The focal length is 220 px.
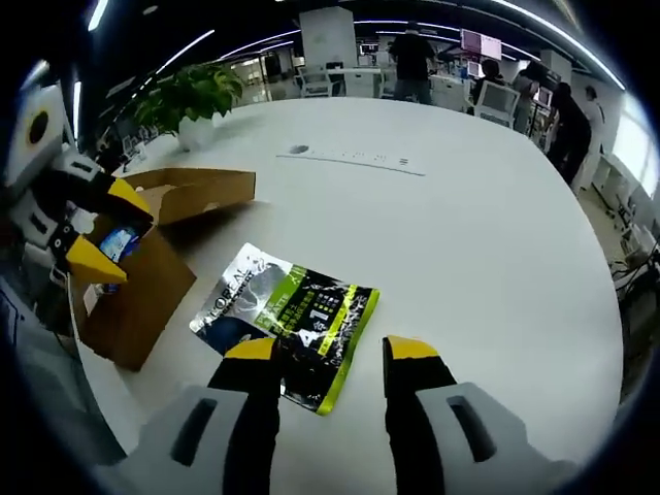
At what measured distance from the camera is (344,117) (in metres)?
0.57

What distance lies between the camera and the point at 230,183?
239 mm

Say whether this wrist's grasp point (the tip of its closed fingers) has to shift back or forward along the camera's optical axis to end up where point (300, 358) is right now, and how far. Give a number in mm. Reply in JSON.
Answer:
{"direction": "forward", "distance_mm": 31}

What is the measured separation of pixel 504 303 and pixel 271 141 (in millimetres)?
551

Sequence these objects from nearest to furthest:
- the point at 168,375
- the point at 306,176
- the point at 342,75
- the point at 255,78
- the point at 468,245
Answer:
the point at 168,375, the point at 468,245, the point at 306,176, the point at 342,75, the point at 255,78

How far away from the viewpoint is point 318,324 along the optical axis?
179 mm

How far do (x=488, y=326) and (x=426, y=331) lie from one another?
0.07 m

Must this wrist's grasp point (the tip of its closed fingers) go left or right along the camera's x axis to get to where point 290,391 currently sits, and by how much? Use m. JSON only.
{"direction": "left", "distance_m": 0.043}

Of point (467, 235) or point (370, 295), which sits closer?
point (370, 295)

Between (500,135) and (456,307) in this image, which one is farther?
(500,135)

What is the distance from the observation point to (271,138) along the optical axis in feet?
1.64

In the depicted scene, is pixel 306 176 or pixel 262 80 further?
pixel 262 80

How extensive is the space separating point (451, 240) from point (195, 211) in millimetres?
291

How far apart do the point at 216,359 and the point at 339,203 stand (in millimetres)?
237

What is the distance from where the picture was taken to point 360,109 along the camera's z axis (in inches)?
24.29

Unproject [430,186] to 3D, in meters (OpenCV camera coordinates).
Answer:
(0.152, -0.088, 0.299)

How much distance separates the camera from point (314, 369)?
15.2 centimetres

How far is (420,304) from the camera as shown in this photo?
18.2 cm

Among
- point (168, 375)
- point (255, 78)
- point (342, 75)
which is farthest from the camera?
point (255, 78)

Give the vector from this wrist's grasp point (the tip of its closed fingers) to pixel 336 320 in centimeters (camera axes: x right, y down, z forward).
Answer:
(-0.6, 1.1, 5.2)

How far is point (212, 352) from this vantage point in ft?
0.55

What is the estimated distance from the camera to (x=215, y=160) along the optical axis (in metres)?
0.47

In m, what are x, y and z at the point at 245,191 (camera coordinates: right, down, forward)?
(-0.115, -0.071, 0.274)

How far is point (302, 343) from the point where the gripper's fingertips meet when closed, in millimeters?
60

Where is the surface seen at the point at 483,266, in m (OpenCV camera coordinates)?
(0.169, 0.025, 0.198)

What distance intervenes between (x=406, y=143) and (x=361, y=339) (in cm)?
40.0

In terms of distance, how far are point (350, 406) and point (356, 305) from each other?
89mm
